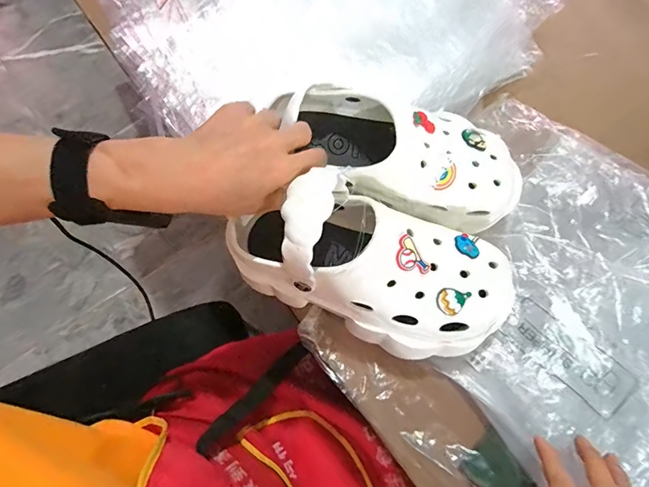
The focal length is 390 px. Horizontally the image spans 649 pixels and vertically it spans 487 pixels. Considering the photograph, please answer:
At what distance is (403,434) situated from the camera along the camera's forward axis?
14.43 inches

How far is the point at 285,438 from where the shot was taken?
1.655 ft

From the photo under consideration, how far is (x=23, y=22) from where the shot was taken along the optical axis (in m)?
1.57

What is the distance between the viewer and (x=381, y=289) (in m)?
0.33

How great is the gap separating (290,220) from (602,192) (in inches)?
15.05

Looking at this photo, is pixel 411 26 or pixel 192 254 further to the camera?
pixel 192 254

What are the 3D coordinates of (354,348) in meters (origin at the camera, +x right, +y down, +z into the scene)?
(0.030, 0.105, 0.391)

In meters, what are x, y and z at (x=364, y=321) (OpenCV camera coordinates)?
(0.036, 0.070, 0.350)

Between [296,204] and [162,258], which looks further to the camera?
[162,258]

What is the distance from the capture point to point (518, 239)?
44.2cm

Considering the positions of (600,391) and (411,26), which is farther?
(411,26)

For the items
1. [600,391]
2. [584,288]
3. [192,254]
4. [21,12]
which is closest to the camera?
[600,391]

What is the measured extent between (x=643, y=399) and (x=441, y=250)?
9.09 inches

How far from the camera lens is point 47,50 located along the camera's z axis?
4.894 feet

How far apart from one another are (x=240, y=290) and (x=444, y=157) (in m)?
0.89

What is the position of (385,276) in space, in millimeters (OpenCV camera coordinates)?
(51, 28, 324)

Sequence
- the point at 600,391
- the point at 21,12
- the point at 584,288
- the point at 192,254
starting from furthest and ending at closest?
1. the point at 21,12
2. the point at 192,254
3. the point at 584,288
4. the point at 600,391

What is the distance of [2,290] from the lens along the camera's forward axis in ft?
3.68

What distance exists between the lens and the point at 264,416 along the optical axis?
19.81 inches

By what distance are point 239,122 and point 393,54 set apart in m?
0.29

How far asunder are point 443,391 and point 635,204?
0.30 meters

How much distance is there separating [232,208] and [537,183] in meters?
0.36

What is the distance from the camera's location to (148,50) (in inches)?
18.60
